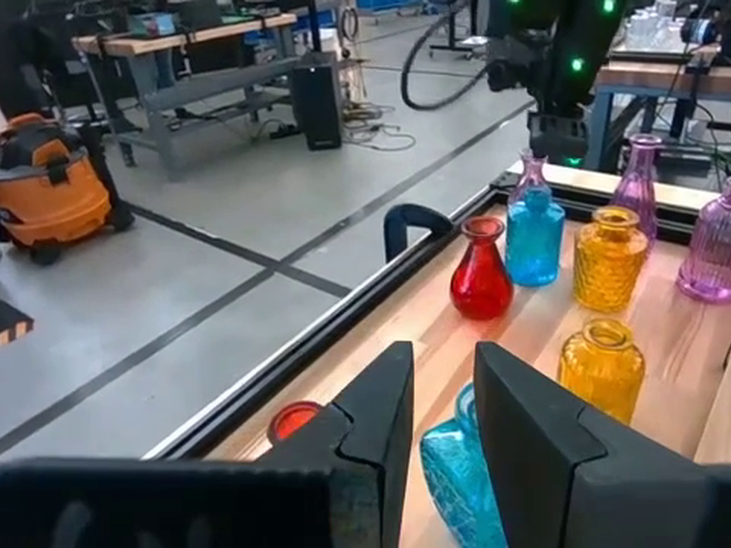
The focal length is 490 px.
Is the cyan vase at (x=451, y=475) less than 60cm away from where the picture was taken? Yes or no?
yes
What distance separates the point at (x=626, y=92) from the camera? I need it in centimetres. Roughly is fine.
147cm
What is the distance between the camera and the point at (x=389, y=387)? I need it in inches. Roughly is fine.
3in
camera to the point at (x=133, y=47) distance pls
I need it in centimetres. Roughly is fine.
307cm
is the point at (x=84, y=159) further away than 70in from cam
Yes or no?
yes
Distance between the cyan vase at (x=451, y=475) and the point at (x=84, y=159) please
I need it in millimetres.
2867mm
